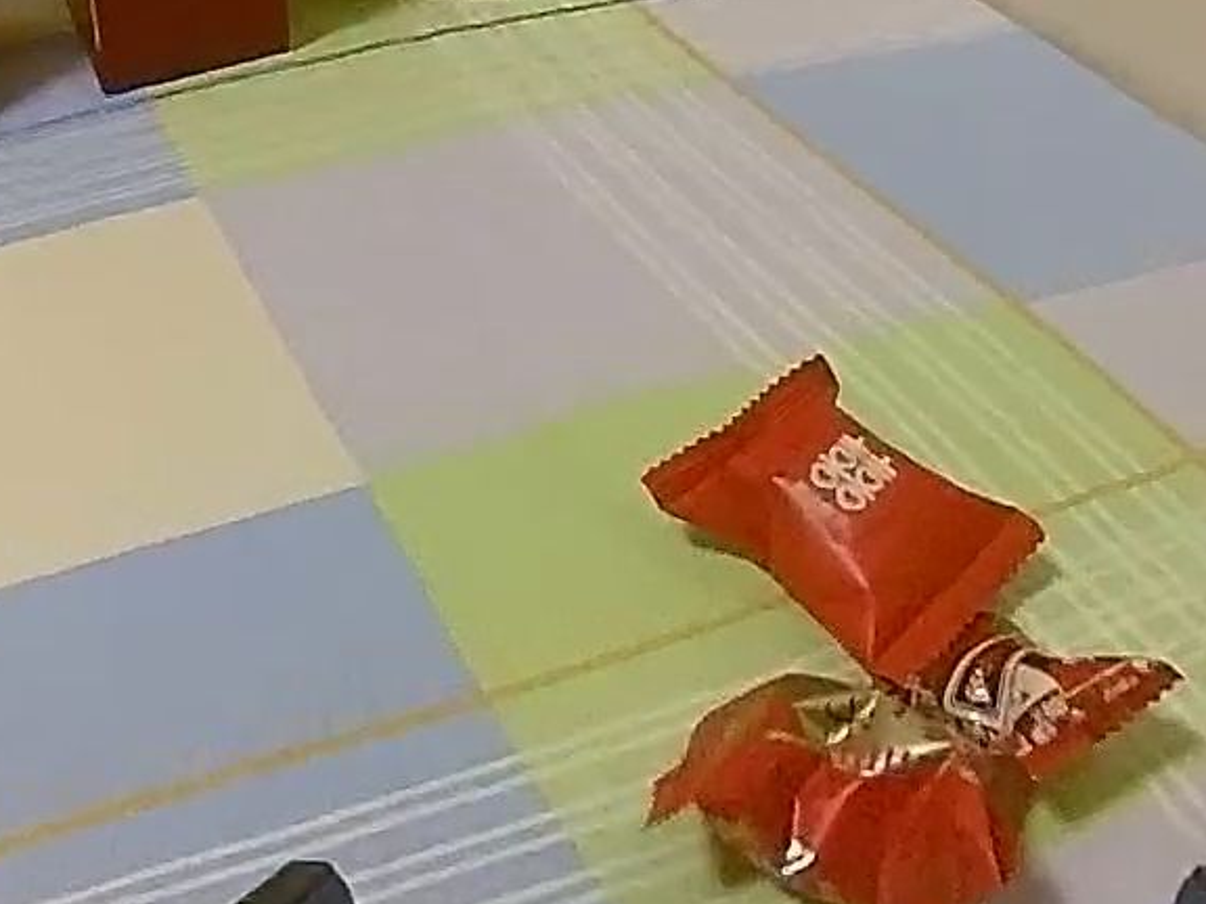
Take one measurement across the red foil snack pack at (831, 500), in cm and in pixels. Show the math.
Actual span ≈ 6.4 cm
Edge pixels: (729, 421), (978, 615)
Span in pixels = sqrt((978 - 729)^2 + (615 - 421)^2) = 316 px
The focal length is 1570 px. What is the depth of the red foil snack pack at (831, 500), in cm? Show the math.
Distance from the camera = focal length * actual span / span in pixels = 1570 * 6.4 / 316 = 31.8 cm
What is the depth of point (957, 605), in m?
0.303
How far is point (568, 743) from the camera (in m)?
0.285
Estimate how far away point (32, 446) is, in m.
0.342
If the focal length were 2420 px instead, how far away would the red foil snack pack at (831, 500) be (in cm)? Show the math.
Distance from the camera = focal length * actual span / span in pixels = 2420 * 6.4 / 316 = 49.0 cm
